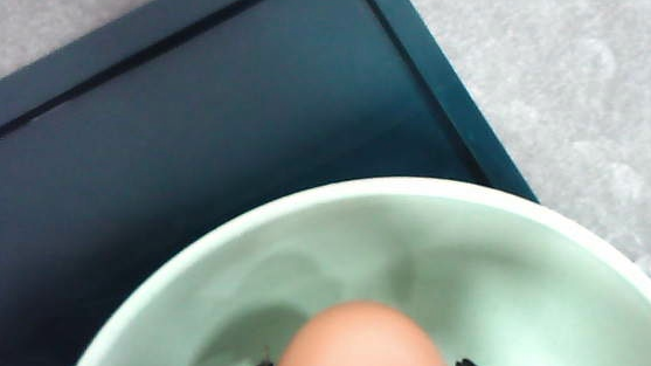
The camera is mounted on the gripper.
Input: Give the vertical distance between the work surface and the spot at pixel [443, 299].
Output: roughly 0.019 m
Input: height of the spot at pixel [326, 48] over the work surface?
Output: roughly 0.000 m
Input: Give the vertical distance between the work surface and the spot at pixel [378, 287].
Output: roughly 0.017 m
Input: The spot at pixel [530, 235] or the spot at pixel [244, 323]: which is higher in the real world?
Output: the spot at pixel [530, 235]
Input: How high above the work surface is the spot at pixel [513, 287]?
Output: roughly 0.037 m
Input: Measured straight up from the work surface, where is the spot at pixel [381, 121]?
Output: roughly 0.000 m
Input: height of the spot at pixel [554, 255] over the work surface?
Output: roughly 0.055 m
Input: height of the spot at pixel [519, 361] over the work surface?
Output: roughly 0.020 m
